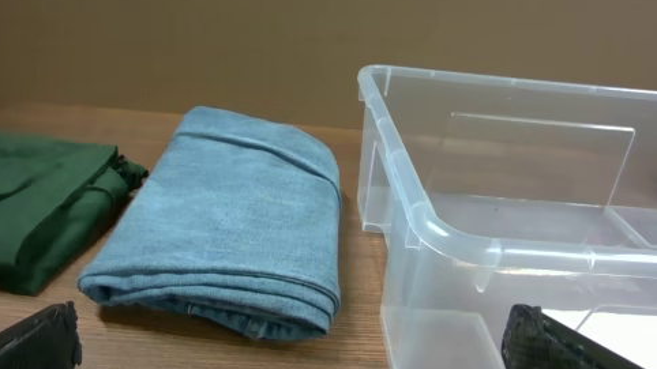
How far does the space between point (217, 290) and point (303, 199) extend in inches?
4.57

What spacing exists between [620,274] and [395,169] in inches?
4.53

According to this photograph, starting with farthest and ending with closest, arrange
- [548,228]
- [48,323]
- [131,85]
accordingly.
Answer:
[131,85], [548,228], [48,323]

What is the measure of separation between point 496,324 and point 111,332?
0.240 metres

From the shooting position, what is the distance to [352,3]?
54.2 centimetres

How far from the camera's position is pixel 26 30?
529 mm

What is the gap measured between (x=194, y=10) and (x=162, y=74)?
9.6cm

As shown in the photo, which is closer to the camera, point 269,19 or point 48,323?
point 48,323

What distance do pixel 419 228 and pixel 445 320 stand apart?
0.060 metres

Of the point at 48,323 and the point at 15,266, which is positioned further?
the point at 15,266

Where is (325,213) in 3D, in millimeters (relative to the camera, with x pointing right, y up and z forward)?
(-4, -23, 356)

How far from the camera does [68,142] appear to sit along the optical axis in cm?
45.1

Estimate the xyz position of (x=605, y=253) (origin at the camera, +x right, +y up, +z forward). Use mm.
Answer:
(127, -32, 213)

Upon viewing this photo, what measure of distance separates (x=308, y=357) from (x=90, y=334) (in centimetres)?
14.6

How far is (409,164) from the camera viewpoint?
0.261m

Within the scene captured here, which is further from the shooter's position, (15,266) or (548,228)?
(548,228)

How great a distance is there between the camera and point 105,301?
28.7 cm

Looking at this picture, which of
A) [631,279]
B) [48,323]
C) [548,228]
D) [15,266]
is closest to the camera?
[48,323]

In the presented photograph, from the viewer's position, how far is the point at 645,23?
578 millimetres

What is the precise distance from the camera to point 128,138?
534 mm

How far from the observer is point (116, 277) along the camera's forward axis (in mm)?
283

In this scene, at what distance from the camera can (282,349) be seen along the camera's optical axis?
0.975 ft

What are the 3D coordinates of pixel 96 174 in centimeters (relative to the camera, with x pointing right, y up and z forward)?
(-21.6, 0.9, 39.4)
